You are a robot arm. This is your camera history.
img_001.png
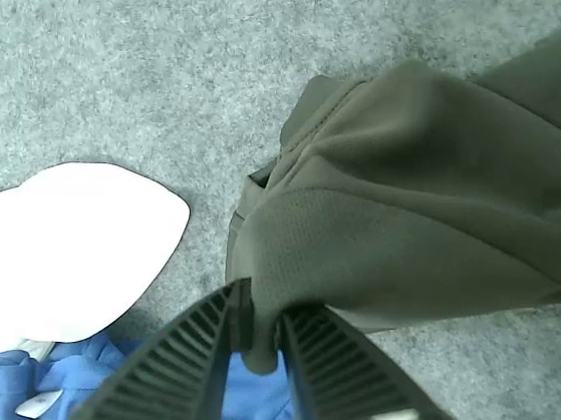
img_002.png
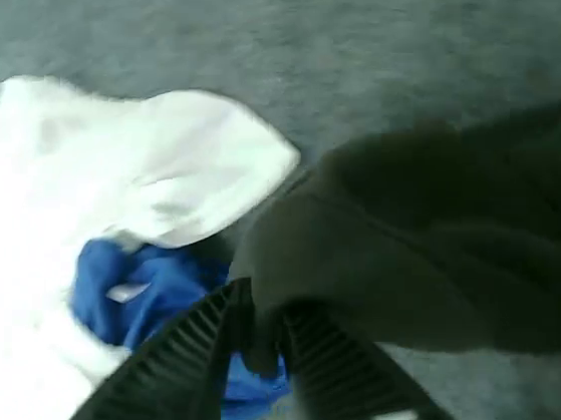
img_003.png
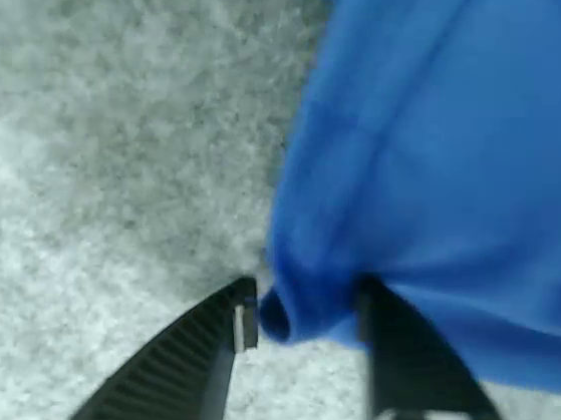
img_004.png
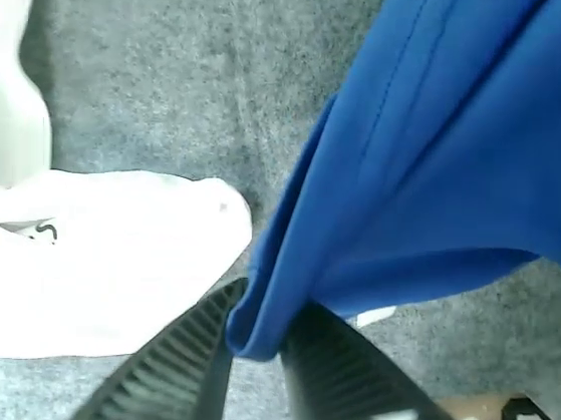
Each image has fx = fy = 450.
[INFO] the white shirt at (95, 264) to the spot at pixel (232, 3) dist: 12 cm
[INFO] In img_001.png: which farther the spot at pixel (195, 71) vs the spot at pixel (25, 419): the spot at pixel (195, 71)
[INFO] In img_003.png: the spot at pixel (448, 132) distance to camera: 10 cm
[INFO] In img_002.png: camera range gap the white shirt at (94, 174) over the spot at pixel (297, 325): 18 cm
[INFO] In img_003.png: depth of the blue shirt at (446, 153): 10 cm
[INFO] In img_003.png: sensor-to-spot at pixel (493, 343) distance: 13 cm
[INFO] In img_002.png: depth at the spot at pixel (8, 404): 23 cm
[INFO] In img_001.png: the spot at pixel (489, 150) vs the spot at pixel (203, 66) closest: the spot at pixel (489, 150)
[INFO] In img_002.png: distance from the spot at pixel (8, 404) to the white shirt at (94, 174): 14 cm
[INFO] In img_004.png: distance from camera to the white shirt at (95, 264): 20 cm
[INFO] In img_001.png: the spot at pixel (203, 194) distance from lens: 25 cm
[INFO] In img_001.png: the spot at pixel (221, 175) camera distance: 24 cm
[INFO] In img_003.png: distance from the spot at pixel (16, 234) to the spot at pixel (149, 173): 3 cm
